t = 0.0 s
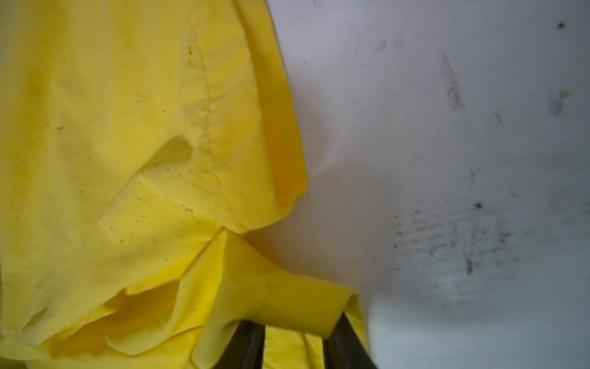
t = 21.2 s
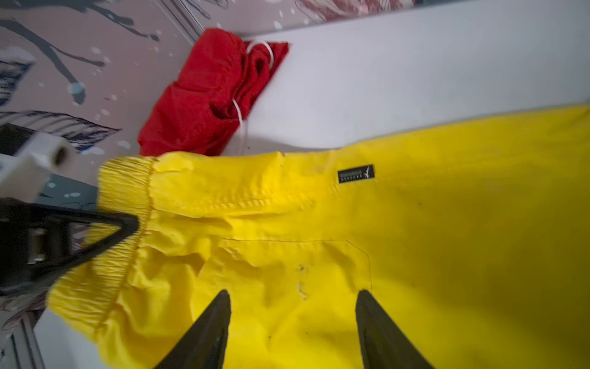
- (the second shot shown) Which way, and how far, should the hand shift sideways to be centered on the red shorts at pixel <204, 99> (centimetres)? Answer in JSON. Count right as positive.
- {"right_cm": -15.7}
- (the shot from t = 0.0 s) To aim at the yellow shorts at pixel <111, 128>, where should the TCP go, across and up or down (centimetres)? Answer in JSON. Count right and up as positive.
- {"right_cm": -11.7, "up_cm": 5.6}
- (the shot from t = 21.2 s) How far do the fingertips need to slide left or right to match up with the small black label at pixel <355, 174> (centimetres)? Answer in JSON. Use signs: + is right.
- {"right_cm": 7.2}
